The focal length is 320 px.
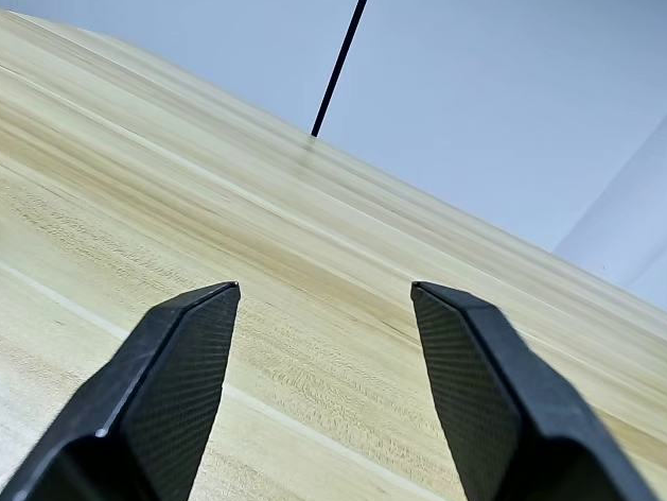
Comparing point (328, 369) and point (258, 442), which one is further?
point (328, 369)

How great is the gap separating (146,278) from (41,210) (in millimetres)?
80

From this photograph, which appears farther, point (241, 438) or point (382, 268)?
point (382, 268)

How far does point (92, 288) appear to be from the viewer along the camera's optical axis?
15.2cm

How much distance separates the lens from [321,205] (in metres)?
0.396

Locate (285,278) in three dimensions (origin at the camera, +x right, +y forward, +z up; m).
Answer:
(-0.033, 0.223, -0.020)

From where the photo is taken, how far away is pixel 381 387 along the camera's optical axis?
16.8cm

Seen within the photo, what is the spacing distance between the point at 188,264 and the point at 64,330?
0.241ft

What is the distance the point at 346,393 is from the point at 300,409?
0.027 m

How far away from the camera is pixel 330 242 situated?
0.305 metres

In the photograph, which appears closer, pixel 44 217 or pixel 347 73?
pixel 44 217

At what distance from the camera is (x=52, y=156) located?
0.792 feet

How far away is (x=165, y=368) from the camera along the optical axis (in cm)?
5.8

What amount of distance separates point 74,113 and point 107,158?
4.30 inches

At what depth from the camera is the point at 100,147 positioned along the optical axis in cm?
28.4

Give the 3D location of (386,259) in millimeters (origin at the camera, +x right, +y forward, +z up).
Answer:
(53, 322, -9)

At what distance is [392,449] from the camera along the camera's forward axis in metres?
0.139

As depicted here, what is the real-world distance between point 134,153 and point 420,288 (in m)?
0.310

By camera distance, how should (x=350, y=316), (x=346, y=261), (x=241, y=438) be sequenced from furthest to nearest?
(x=346, y=261) > (x=350, y=316) > (x=241, y=438)

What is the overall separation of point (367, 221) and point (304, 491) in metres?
0.338

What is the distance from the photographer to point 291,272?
0.762ft

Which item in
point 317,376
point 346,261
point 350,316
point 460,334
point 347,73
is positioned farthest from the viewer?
point 347,73

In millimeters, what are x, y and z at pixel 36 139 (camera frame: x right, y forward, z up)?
(-233, 254, 87)
